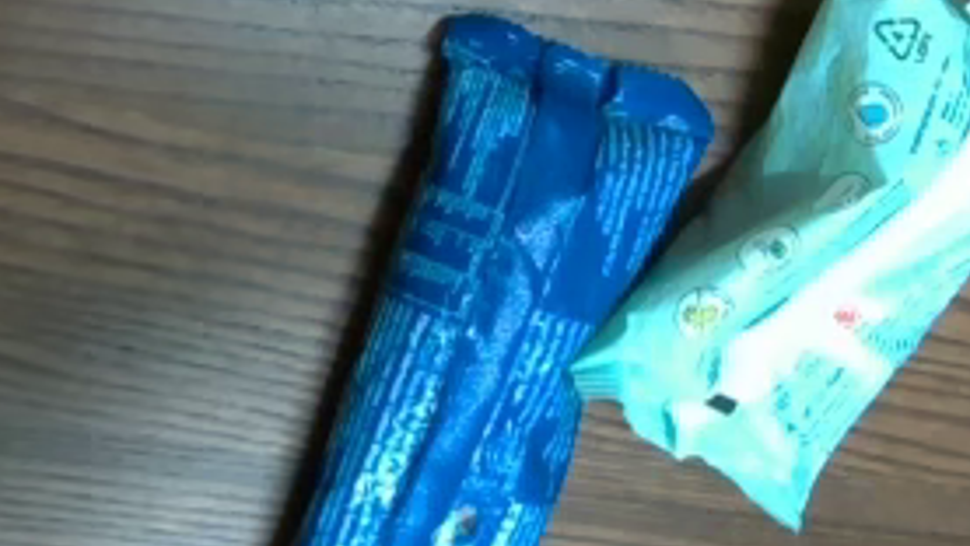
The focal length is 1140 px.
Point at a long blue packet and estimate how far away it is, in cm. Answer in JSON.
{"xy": [572, 131], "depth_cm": 23.8}
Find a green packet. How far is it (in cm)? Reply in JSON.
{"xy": [751, 351], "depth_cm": 25.0}
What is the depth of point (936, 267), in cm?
25.2
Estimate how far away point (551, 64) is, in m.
0.24
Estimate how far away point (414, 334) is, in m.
0.24
